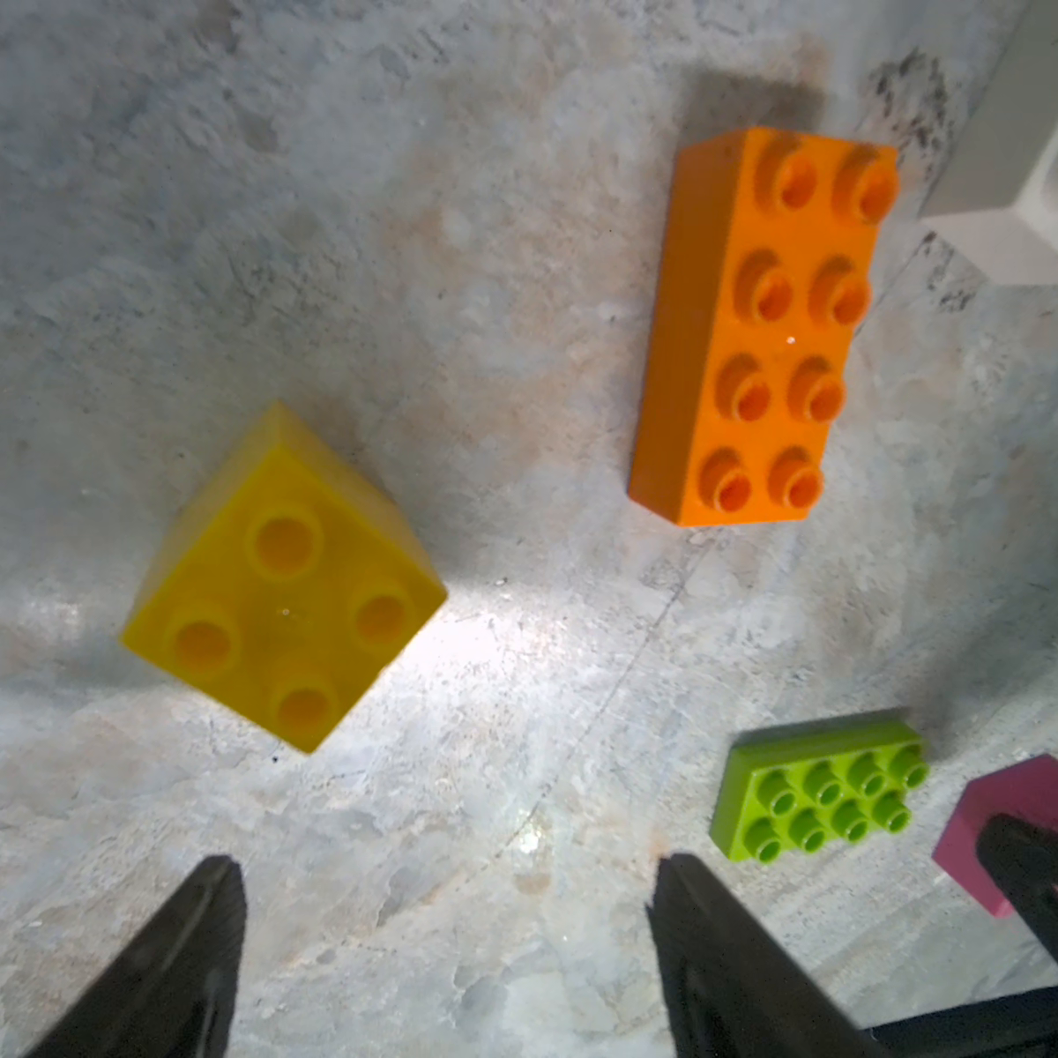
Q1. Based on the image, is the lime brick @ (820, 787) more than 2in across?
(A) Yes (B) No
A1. (B) No

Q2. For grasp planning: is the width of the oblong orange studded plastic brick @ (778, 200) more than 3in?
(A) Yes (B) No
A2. (B) No

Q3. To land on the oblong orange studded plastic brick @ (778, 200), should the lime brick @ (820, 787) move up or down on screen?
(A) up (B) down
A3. (A) up

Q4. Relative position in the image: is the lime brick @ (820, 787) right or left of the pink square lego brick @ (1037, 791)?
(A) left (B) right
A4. (A) left

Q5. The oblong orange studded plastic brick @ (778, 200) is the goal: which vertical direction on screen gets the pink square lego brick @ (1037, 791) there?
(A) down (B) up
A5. (B) up

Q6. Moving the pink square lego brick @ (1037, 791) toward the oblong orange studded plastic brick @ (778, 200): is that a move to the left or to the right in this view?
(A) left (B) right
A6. (A) left

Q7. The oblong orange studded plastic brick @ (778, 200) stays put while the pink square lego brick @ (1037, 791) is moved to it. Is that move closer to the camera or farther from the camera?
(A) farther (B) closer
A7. (B) closer

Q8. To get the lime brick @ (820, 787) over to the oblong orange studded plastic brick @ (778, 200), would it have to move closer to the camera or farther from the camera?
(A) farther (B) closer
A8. (B) closer

